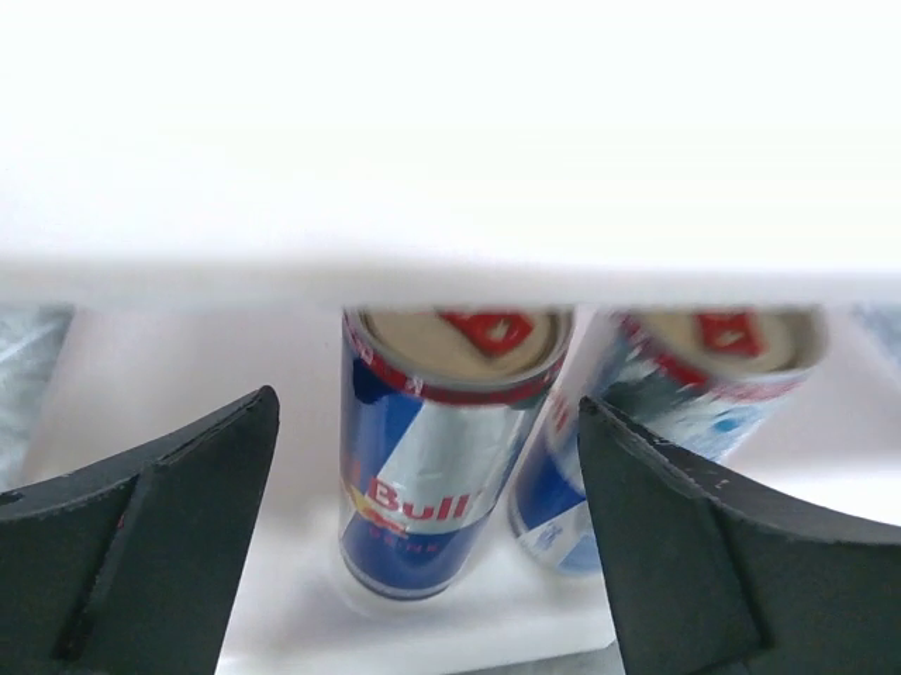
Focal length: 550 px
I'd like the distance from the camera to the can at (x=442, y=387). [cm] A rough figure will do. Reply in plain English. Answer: It's roughly 11 cm from the lens.
